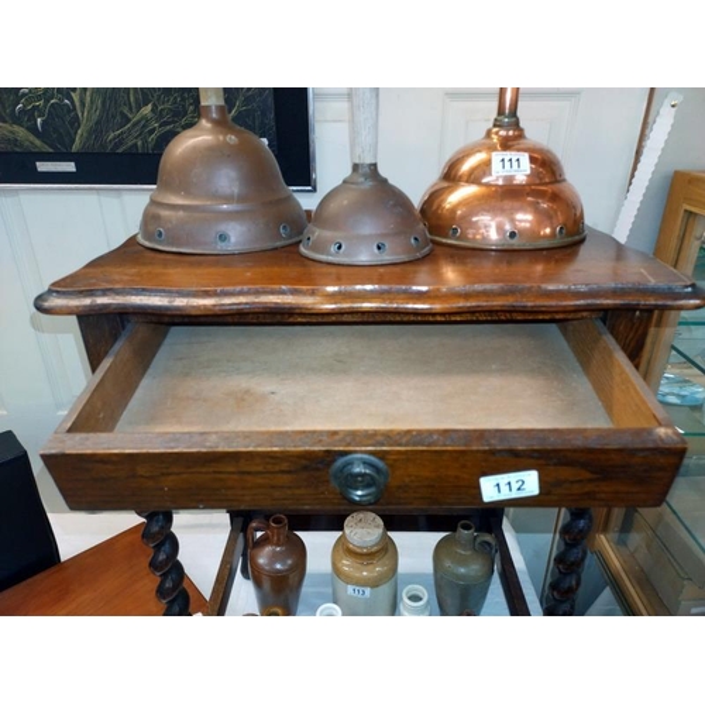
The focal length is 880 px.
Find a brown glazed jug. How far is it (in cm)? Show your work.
Pixel: (275, 564)
Endpoints: (271, 518), (282, 614)
Size in pixels = √((282 - 271)² + (614 - 518)²) = 97 px
Real size ≈ 12.8 cm
Distance = focal length · real size / size in pixels = 880 · 12.8 / 97 = 116.1 cm
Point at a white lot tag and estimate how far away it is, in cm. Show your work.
Pixel: (509, 485)
Endpoints: (480, 489), (537, 481)
Size in pixels = √((537 - 480)² + (489 - 481)²) = 58 px
Real size ≈ 5.4 cm
Distance = focal length · real size / size in pixels = 880 · 5.4 / 58 = 81.9 cm
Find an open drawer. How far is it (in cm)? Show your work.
Pixel: (364, 409)
Endpoints: (59, 426), (669, 420)
Size in pixels = √((669 - 59)² + (426 - 420)²) = 610 px
Real size ≈ 61.0 cm
Distance = focal length · real size / size in pixels = 880 · 61.0 / 610 = 88.0 cm
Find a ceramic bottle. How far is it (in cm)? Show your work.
Pixel: (364, 567)
Endpoints: (363, 512), (367, 615)
Size in pixels = √((367 - 363)² + (615 - 512)²) = 103 px
Real size ≈ 13.4 cm
Distance = focal length · real size / size in pixels = 880 · 13.4 / 103 = 114.5 cm
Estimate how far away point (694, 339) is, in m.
1.240
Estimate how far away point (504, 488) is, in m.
0.809
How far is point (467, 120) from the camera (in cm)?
122.9
